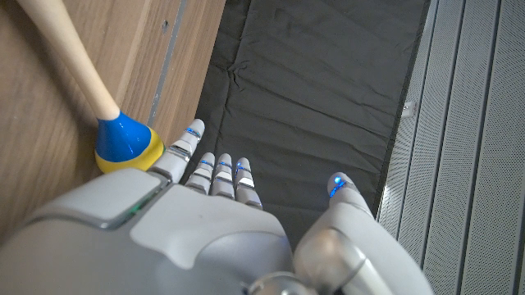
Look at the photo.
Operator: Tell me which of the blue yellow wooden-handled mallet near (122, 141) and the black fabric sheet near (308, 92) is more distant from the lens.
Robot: The black fabric sheet
